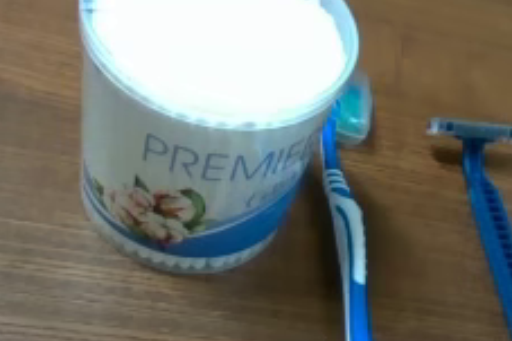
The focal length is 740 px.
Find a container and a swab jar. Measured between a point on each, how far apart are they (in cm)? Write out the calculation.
Container: at (190, 175), depth ≈ 20.6 cm
Swab jar: at (215, 23), depth ≈ 20.9 cm
Gap in the image plane ≈ 4.4 cm
Depth gap = 20.9 - 20.6 = 0.3 cm
Distance = √(gap in the image plane² + depth gap²) = √(4.4² + 0.3²) = 4.4 cm
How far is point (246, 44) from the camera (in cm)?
20.8
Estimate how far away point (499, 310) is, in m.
0.277
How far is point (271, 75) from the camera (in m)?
0.204
